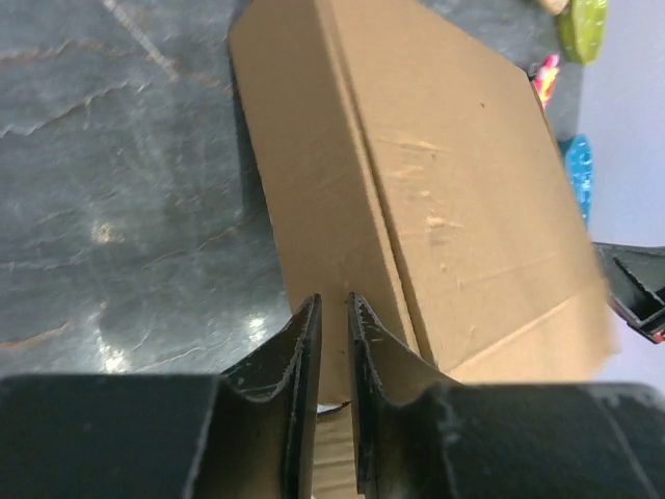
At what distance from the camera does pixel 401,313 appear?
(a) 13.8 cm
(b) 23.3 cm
(a)
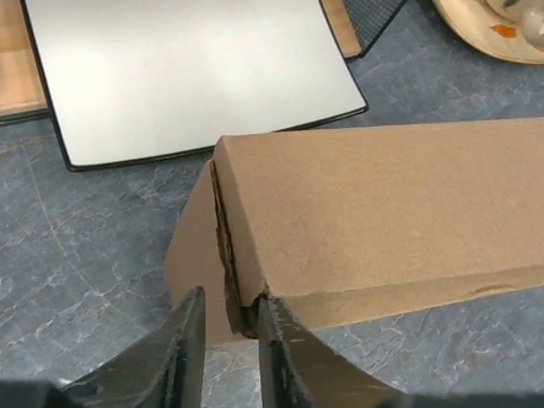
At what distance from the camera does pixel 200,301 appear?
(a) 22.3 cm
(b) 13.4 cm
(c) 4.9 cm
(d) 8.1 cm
(b)
